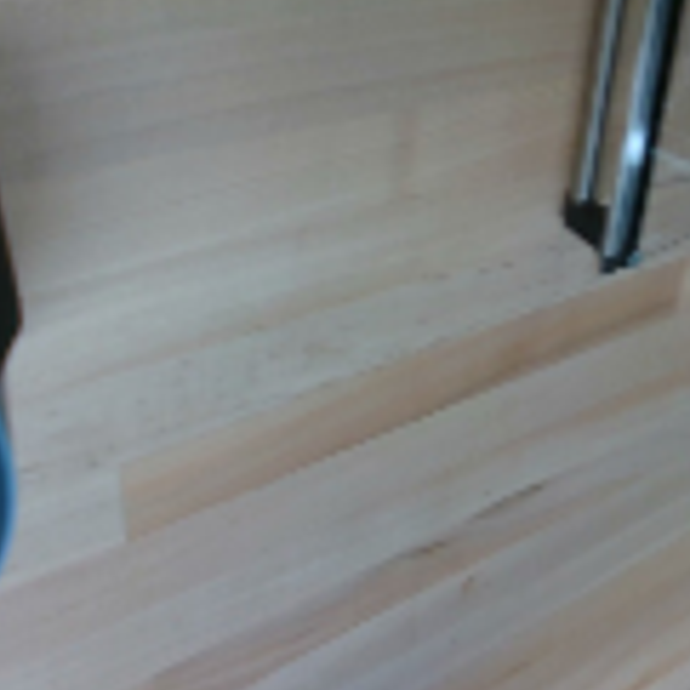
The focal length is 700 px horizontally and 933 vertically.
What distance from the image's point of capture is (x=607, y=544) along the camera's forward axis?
0.589 meters

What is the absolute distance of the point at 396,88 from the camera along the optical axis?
1.097 feet

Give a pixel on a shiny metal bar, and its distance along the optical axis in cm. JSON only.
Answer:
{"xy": [641, 134], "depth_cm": 37.6}

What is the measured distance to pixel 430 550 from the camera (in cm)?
47.1

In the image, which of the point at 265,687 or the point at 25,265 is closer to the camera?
the point at 25,265

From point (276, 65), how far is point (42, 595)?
0.715ft

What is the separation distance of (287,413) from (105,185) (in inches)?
5.16

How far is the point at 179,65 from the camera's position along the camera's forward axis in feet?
0.948

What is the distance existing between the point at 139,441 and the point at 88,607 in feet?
0.239

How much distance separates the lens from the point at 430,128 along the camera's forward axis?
1.153 ft

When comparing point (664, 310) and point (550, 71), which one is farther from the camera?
point (664, 310)

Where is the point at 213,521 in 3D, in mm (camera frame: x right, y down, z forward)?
(-70, 70, 376)

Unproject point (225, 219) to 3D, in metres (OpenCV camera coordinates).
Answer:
(-0.054, -0.043, 0.321)

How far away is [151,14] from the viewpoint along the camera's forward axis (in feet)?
0.910

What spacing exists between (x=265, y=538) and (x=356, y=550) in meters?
0.066

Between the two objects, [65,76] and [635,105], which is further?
[635,105]

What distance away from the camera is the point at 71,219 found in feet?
0.955

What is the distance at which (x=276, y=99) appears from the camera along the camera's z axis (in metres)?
0.311
